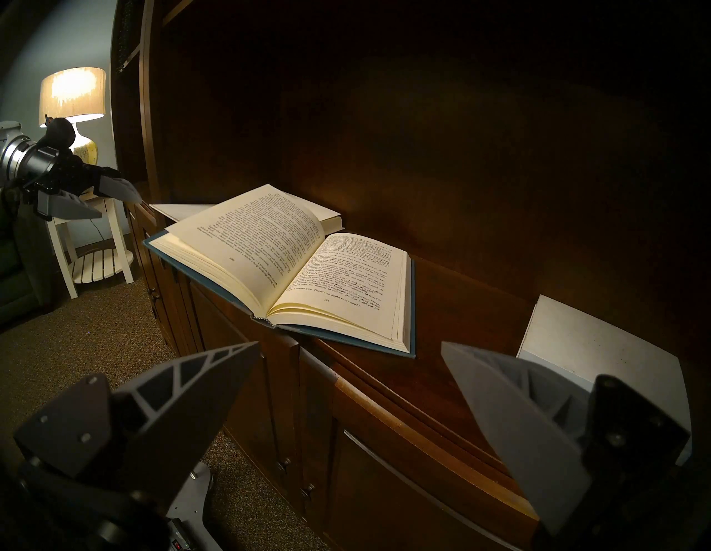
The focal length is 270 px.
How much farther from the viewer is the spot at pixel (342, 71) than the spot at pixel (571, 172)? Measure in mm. 166 millimeters
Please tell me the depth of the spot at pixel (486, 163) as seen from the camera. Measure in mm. 378 millimeters
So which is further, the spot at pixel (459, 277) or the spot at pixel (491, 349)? the spot at pixel (459, 277)
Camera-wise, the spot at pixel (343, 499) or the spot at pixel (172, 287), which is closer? the spot at pixel (343, 499)
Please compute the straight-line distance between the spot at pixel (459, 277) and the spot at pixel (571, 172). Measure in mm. 223 millimeters
